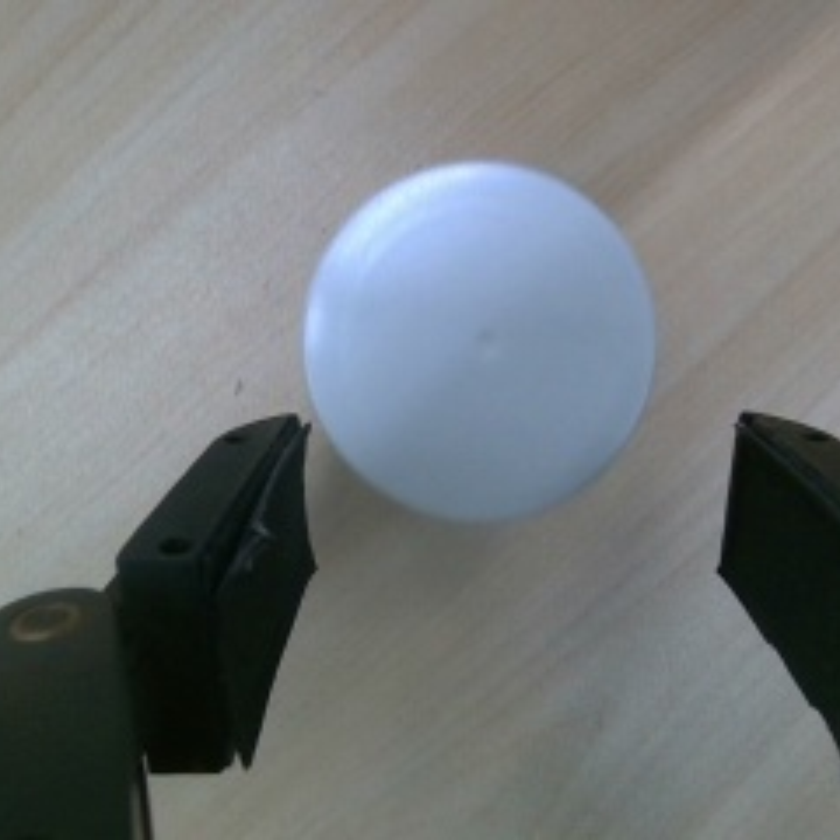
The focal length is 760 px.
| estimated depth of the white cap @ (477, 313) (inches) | 3.3 |
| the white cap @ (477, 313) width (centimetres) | 3.9 |
